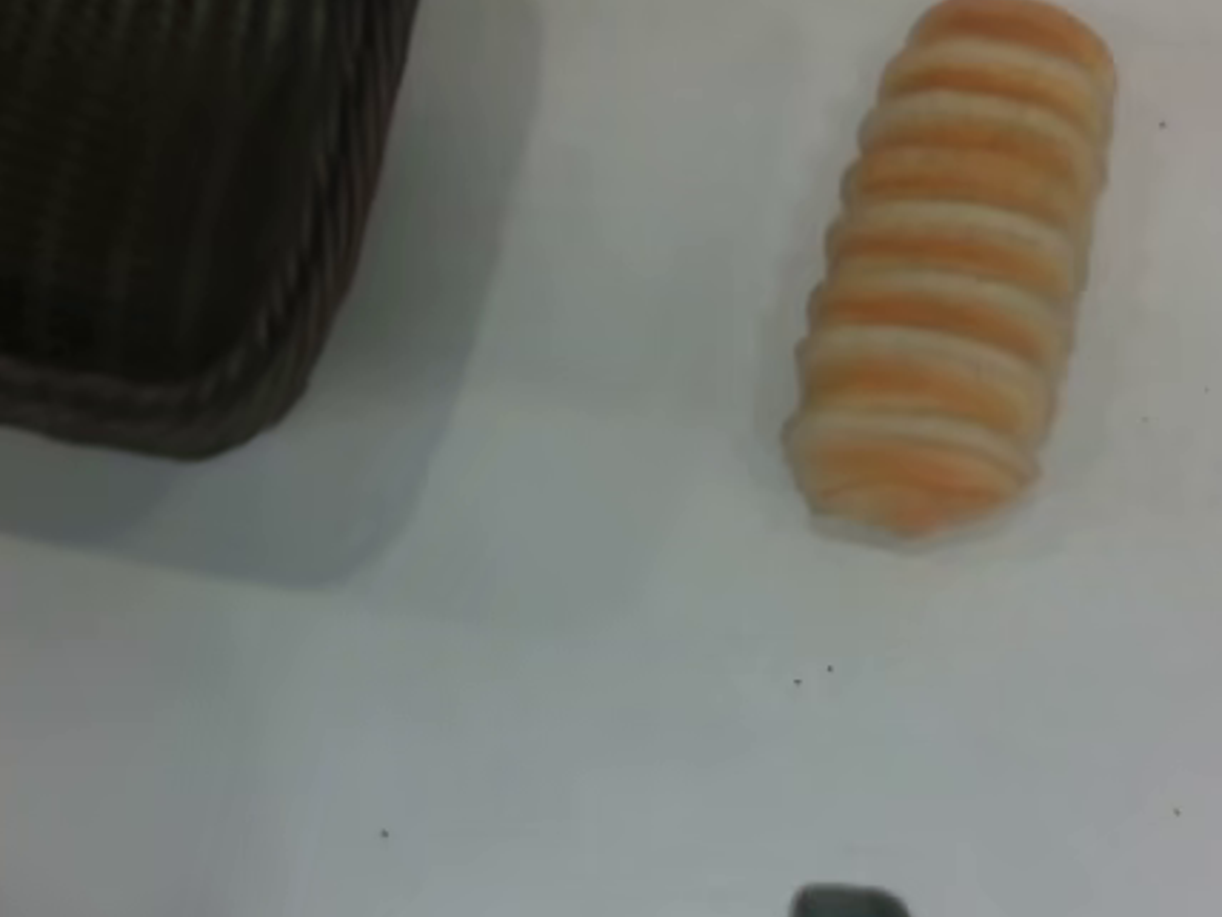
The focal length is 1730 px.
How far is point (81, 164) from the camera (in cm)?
49.6
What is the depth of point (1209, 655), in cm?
43.1
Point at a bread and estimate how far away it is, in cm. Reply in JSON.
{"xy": [949, 309], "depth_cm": 42.1}
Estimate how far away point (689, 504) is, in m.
0.46
